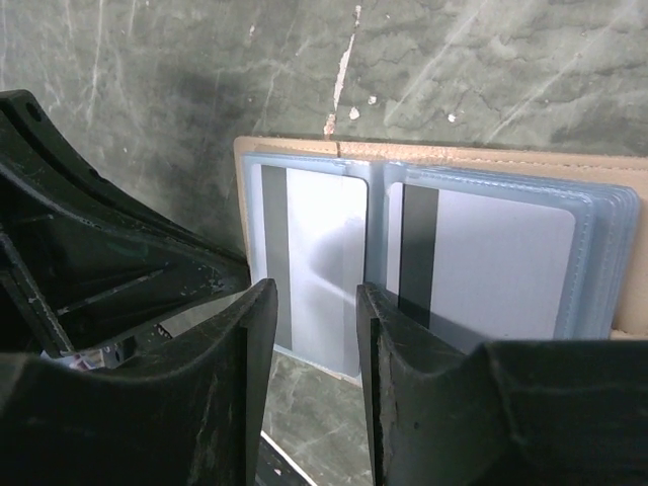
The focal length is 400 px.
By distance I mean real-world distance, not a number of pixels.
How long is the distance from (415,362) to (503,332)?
0.054 metres

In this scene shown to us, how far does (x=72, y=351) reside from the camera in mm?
166

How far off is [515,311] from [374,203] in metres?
0.056

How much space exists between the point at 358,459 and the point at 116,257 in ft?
0.480

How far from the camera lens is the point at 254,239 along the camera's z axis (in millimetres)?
179

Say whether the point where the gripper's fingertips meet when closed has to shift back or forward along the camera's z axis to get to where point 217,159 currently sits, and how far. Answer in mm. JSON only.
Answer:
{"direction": "forward", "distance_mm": 45}

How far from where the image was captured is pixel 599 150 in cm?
10.0

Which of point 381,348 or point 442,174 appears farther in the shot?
point 442,174

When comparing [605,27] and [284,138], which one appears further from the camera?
[284,138]

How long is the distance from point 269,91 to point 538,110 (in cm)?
10.2

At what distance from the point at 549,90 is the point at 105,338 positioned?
0.621ft

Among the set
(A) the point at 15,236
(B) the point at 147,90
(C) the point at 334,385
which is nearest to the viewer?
(A) the point at 15,236

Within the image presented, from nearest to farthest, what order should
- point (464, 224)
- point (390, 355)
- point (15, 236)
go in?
1. point (390, 355)
2. point (464, 224)
3. point (15, 236)

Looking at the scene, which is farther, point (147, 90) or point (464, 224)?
point (147, 90)

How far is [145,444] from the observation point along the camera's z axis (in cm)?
5.4

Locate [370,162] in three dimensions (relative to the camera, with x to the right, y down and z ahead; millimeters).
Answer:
(13, -26, 135)

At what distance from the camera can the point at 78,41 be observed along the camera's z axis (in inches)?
9.72

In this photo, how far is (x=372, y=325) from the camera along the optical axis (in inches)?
3.94

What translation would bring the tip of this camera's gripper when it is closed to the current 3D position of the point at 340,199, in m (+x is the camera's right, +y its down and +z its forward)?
(0.006, -0.031, -0.005)

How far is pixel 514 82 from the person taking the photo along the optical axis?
0.108 metres

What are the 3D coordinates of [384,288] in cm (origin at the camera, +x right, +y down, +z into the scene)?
(1.9, 1.7, 14.2)

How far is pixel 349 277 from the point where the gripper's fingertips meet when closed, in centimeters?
1.1

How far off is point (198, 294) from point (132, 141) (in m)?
0.116

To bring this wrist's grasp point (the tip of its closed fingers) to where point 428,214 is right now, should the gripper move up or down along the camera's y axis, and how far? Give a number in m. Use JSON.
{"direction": "up", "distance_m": 0.025}

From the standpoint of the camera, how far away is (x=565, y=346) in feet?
0.112

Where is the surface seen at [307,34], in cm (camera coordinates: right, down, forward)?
(-0.9, -7.5, 14.4)

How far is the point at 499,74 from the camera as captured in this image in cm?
10.9
